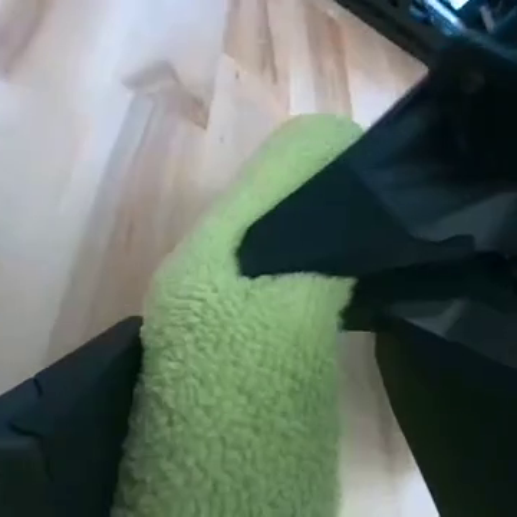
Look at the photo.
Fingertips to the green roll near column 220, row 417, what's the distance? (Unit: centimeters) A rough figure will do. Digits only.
3
